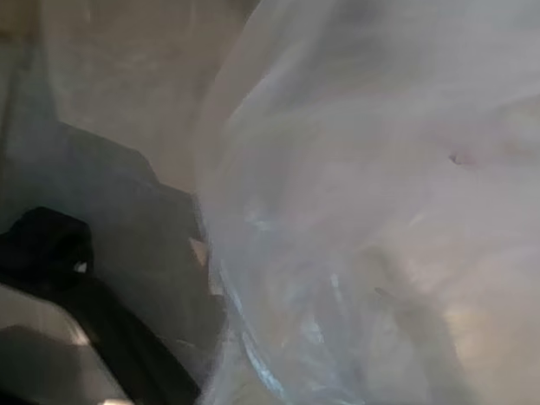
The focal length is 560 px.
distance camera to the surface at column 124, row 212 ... 27.3 inches.
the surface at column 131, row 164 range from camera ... 26.9 inches.
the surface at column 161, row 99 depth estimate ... 26.3 inches.
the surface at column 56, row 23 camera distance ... 26.6 inches.
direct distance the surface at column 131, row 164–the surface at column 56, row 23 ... 7.3 inches.
